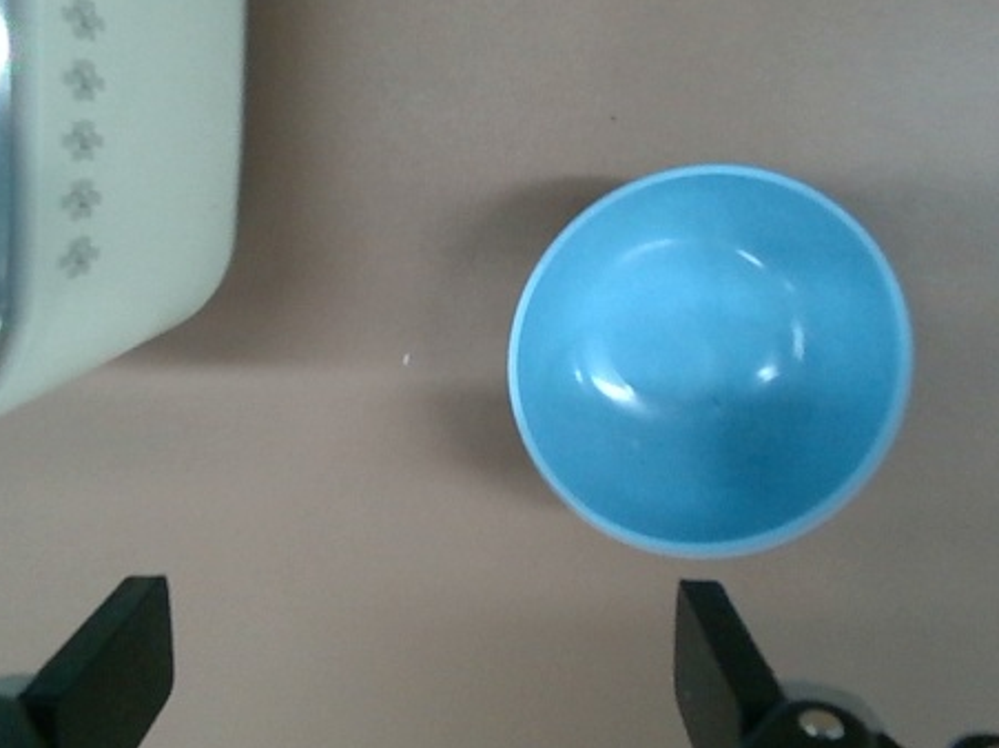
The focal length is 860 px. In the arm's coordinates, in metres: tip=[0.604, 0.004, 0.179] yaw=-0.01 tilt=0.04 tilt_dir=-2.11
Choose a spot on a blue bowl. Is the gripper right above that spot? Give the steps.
Blue bowl: pixel (712, 357)
Where the gripper would land: (459, 408)
Error right in the picture: about 0.097 m
Error up in the picture: about 0.021 m
Picture right, in the arm's axes = (cos(yaw), sin(yaw)) = (cos(-0.01), sin(-0.01)) = (1.000, -0.010)
Picture up, in the arm's axes = (-sin(yaw), cos(yaw)) = (0.010, 1.000)
Move = error right * picture right + error up * picture up = 0.097 * (1.000, -0.010) + 0.021 * (0.010, 1.000) = (0.097, 0.020) m
New position = tip + move = (0.604, 0.004) + (0.097, 0.020) = (0.701, 0.024) m
Length of the move = sqrt(0.097^2 + 0.020^2) = 0.099 m
Lined up (within 0.02 m)? 0.099 >= 0.02, so no
